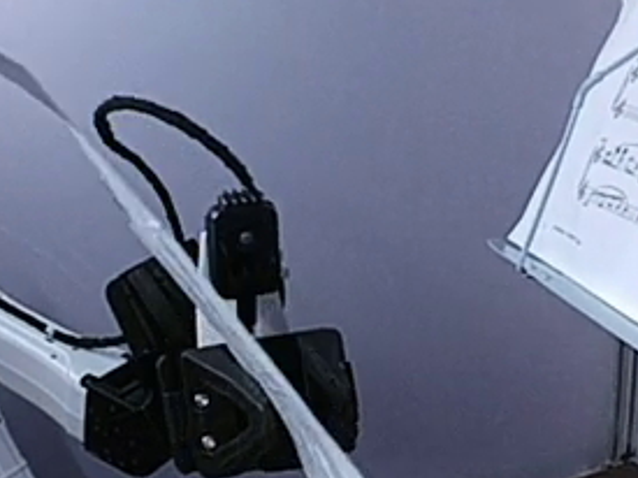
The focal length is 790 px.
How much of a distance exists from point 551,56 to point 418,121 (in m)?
0.20

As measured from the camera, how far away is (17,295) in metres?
0.79

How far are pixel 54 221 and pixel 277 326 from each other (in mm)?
445

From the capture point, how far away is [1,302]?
587 millimetres

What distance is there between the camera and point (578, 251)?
372mm

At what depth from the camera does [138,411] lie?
0.49 meters

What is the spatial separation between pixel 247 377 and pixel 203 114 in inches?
19.30

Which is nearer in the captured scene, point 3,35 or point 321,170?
point 3,35

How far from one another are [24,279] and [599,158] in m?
0.62

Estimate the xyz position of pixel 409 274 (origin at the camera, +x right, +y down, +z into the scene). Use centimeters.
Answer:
(10.6, 4.2, 92.3)

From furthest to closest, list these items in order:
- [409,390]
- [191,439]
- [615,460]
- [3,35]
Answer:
[615,460]
[409,390]
[3,35]
[191,439]

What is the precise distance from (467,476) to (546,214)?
2.228 ft

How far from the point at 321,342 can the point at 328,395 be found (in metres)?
0.04

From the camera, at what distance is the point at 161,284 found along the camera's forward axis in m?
0.47

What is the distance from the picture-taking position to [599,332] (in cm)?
103.1

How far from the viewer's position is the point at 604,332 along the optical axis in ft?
3.40

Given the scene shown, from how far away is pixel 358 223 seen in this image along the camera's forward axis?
890 millimetres

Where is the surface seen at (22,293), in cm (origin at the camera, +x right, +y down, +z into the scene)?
(-31.3, 6.1, 79.3)

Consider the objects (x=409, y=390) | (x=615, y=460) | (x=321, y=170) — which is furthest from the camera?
(x=615, y=460)

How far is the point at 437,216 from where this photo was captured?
919 millimetres

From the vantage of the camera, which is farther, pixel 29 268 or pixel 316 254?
pixel 316 254

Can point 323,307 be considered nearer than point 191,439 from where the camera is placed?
No

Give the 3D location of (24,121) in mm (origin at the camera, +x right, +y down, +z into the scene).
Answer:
(-300, -113, 756)
